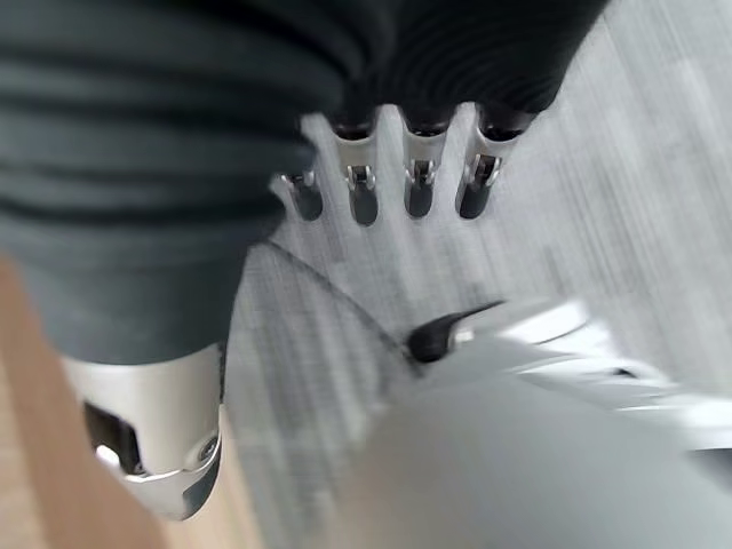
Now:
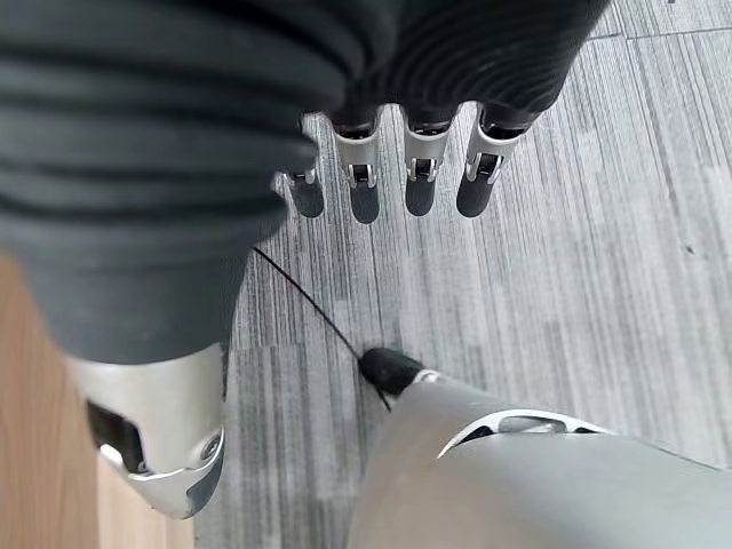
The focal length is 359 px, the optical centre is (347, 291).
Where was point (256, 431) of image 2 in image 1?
[286, 401]
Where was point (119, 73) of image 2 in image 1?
on the gripper
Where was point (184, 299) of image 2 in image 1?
on the gripper
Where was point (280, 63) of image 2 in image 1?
on the gripper
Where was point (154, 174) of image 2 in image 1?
on the gripper
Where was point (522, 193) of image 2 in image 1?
hidden
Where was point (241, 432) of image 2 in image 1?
[272, 405]
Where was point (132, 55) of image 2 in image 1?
on the gripper
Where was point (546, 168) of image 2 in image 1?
hidden
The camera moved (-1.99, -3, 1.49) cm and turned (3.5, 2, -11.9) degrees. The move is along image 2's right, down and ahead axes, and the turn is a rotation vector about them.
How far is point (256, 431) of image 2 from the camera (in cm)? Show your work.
Same point in image 1: (286, 401)
Lens distortion: small
Corrected for the turn = (286, 401) rotated by (-3.5, -2, 11.9) degrees = (247, 409)
Disparity in y = 409 - 431 = -22 px
Pixels from centre = 409 - 291 = 118 px
Depth = (focal length * move down - pixels from centre * move ahead) / disparity = (359 * (-3) - 118 * 1.49) / (-22) = (-1077 - 175.82) / (-22) = -1252.82 / (-22) = 56.9 cm
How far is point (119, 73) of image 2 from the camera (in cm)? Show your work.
Same point in image 1: it moves with the camera, so can't triangulate
Estimated depth: about 4.0 cm
